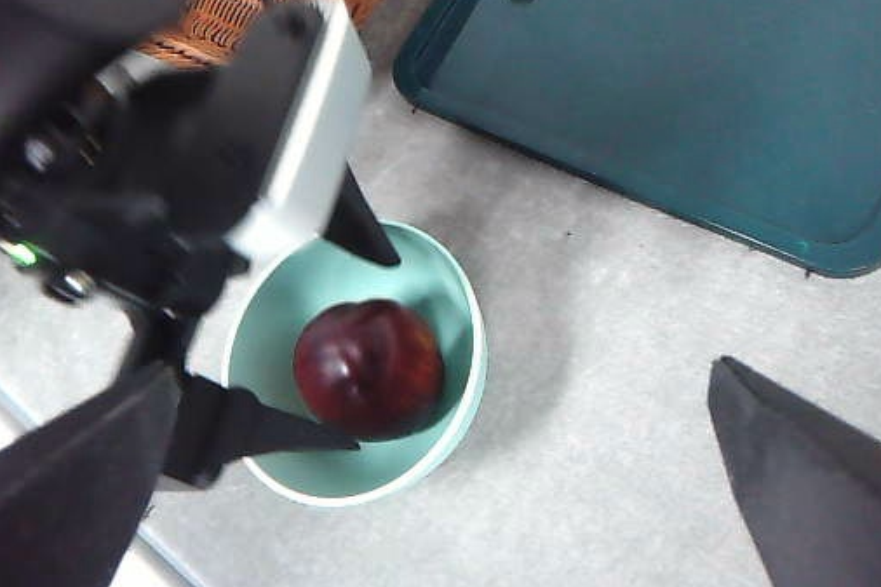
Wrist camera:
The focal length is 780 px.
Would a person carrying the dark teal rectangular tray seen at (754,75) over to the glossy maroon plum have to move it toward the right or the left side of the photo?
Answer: left
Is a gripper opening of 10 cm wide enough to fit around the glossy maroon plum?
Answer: yes
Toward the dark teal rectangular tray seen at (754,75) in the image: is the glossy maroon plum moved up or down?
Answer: up
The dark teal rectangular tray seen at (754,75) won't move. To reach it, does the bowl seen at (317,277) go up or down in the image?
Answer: up
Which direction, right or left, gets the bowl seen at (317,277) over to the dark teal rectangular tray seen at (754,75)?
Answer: right
